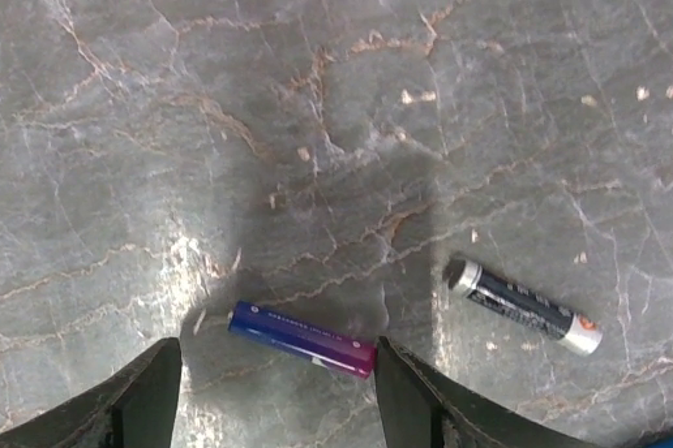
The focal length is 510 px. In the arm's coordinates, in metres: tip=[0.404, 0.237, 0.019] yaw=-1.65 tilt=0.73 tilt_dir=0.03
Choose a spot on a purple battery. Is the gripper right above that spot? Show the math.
Purple battery: pixel (328, 348)
Going straight down, the gripper lands at: (275, 352)
Error right in the picture ≈ 0.015 m
Error up in the picture ≈ 0.001 m
Picture right, in the arm's axes = (cos(yaw), sin(yaw)) = (cos(-1.65), sin(-1.65)) = (-0.079, -0.997)
Picture up, in the arm's axes = (-sin(yaw), cos(yaw)) = (0.997, -0.079)
Move = error right × picture right + error up × picture up = 0.015 × (-0.079, -0.997) + 0.001 × (0.997, -0.079) = (0.000, -0.015) m
Goal = tip + move = (0.404, 0.237) + (0.000, -0.015) = (0.404, 0.222) m
Distance to move = √(0.000² + (-0.015)²) = 0.015 m
Lined up (within 0.02 m)? 0.015 < 0.02, so yes
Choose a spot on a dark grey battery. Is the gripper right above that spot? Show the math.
Dark grey battery: pixel (475, 283)
Going straight down, the gripper lands at: (275, 352)
Error right in the picture ≈ 0.055 m
Error up in the picture ≈ 0.020 m
Picture right, in the arm's axes = (cos(yaw), sin(yaw)) = (cos(-1.65), sin(-1.65)) = (-0.079, -0.997)
Picture up, in the arm's axes = (-sin(yaw), cos(yaw)) = (0.997, -0.079)
Move = error right × picture right + error up × picture up = 0.055 × (-0.079, -0.997) + 0.020 × (0.997, -0.079) = (0.016, -0.056) m
Goal = tip + move = (0.404, 0.237) + (0.016, -0.056) = (0.420, 0.181) m
Distance to move = √(0.016² + (-0.056)²) = 0.058 m
Lined up (within 0.02 m)? 0.058 ≥ 0.02, so no
